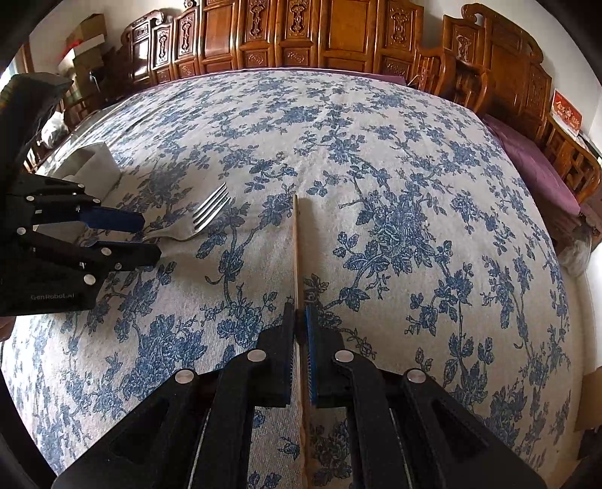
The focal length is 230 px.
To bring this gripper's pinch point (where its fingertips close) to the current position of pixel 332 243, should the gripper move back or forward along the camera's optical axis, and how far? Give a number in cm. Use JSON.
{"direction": "forward", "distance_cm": 2.8}

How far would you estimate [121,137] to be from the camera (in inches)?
11.85

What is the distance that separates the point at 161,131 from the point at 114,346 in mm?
317

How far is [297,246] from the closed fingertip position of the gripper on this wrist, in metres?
0.05

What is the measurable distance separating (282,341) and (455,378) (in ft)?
0.36

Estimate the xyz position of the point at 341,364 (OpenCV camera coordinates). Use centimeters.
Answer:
(1.5, 3.9, 7.5)

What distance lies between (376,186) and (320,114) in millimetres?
159

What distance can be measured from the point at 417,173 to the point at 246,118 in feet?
0.75

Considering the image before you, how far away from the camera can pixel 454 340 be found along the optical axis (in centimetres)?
11.5

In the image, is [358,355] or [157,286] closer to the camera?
[358,355]

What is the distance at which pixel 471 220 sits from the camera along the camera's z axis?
0.550 feet

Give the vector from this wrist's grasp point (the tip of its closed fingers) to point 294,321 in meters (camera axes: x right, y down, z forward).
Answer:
(-0.004, -0.005, -0.023)

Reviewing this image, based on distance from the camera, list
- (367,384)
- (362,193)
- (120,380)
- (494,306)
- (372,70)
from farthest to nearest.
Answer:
(372,70) > (362,193) > (494,306) > (120,380) > (367,384)

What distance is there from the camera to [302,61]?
0.84m

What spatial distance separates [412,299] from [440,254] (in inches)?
1.85

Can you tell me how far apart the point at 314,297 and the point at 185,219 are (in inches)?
4.69

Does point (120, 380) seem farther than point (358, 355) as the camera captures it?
Yes

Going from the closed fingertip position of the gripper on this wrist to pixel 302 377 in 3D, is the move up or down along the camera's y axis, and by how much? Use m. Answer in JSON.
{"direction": "down", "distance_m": 0.029}

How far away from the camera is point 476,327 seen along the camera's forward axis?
118mm

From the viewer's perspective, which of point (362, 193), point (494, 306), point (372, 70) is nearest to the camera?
point (494, 306)

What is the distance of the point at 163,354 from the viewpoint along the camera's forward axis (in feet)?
0.38

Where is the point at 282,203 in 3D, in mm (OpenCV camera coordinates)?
(-13, -39, 177)

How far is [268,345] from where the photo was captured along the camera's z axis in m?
0.09

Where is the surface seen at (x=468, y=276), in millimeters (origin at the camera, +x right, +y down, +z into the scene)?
(126, 17, 138)

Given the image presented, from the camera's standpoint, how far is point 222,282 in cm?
14.2

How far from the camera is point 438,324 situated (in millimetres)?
122

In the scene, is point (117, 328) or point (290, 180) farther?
point (290, 180)
